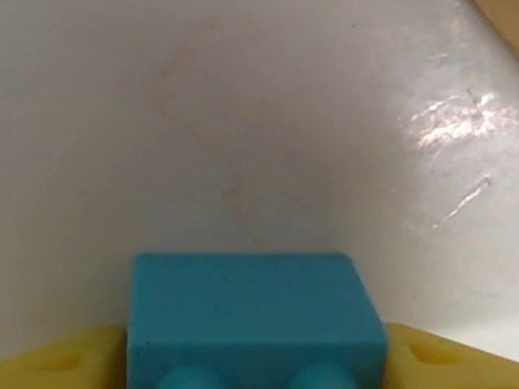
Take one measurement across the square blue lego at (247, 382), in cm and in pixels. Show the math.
Physical span ≈ 3.1 cm
Endpoints: (128, 382), (380, 382)
Span in pixels = 380 - 128 = 252 px
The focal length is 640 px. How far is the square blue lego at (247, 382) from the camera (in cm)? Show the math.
Distance = focal length · physical span / span in pixels = 640 · 3.1 / 252 = 7.9 cm
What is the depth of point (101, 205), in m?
0.087
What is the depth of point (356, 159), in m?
0.088
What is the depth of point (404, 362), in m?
0.077
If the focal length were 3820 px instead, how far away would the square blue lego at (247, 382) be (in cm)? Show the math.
Distance = focal length · physical span / span in pixels = 3820 · 3.1 / 252 = 47.0 cm
